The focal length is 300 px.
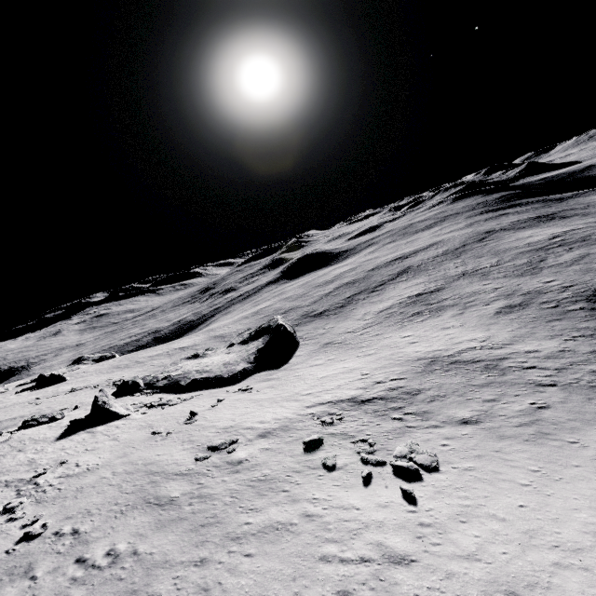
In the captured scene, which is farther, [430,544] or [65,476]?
[65,476]

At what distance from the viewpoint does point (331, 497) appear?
13273mm

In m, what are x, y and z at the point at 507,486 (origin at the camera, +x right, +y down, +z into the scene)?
(8.78, 7.89, 12.46)

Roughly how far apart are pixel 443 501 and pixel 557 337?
21922mm

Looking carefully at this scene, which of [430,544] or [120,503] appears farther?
[120,503]

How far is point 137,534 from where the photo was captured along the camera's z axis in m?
13.0

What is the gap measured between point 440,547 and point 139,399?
35825mm

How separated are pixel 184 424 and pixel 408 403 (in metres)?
17.7

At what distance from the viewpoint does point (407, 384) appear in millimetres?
23922

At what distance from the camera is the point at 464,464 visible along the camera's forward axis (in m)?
14.3

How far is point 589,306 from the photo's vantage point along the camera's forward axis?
2925 centimetres

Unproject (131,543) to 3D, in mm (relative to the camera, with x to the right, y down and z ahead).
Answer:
(-7012, 10351, 12570)

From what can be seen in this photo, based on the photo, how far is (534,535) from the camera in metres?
10.1

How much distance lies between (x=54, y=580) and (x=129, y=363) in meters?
64.5

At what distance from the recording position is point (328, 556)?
10375mm

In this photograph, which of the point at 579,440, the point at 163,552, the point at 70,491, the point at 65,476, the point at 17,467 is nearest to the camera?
the point at 163,552

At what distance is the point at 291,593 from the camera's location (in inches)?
368

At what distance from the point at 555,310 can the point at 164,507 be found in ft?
124

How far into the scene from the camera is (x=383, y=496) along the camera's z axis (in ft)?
42.3

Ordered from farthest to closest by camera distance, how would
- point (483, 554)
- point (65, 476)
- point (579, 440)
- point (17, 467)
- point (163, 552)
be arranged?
point (17, 467), point (65, 476), point (579, 440), point (163, 552), point (483, 554)

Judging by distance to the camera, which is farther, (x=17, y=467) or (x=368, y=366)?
(x=368, y=366)

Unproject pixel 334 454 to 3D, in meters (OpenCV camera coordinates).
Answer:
(2.03, 8.67, 16.47)

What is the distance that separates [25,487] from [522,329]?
40.5m
